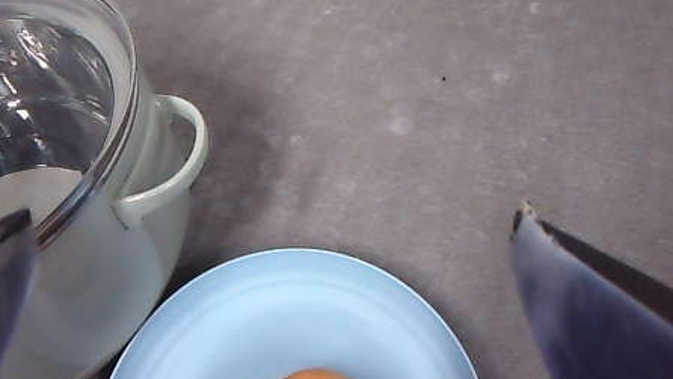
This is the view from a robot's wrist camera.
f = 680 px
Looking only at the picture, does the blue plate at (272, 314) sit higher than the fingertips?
No
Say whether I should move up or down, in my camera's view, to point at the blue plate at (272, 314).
down
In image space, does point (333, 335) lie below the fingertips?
Yes
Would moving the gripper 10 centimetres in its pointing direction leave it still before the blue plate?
Yes
